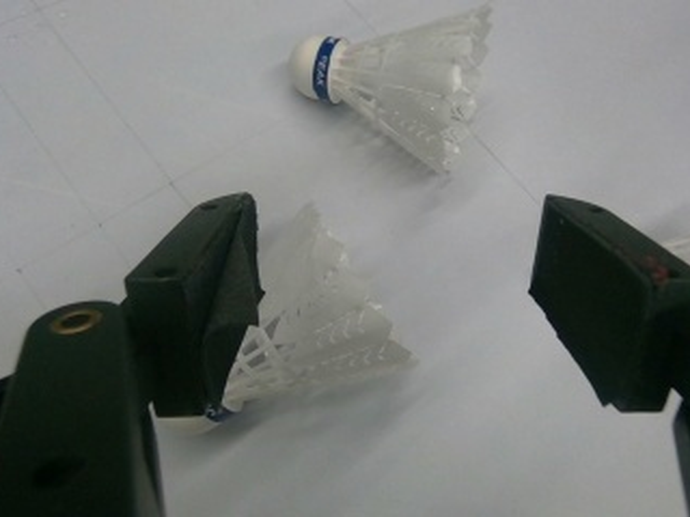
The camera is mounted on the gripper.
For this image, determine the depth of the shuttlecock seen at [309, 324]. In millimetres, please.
The shuttlecock seen at [309, 324] sits about 129 mm away.
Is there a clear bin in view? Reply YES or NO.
NO.
